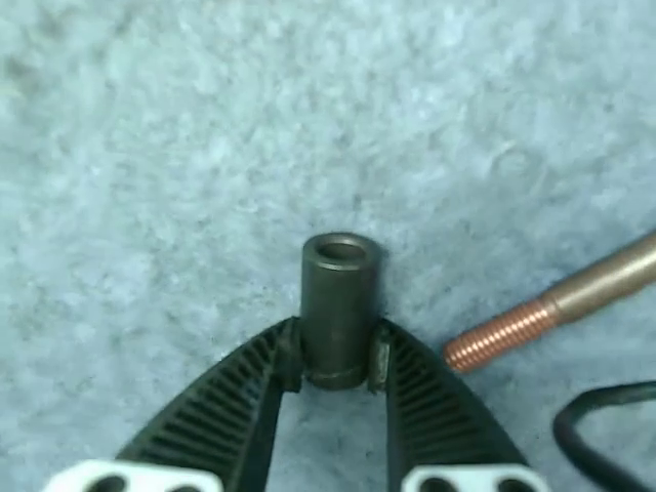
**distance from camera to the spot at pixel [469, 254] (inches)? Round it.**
Looks like 4 inches.

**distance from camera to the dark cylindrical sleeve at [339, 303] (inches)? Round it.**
Looks like 4 inches.

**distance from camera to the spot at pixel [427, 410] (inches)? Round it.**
Looks like 4 inches.

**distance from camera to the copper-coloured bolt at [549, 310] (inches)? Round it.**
Looks like 4 inches.

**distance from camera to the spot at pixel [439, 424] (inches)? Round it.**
Looks like 3 inches.

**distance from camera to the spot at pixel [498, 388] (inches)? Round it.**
Looks like 5 inches.

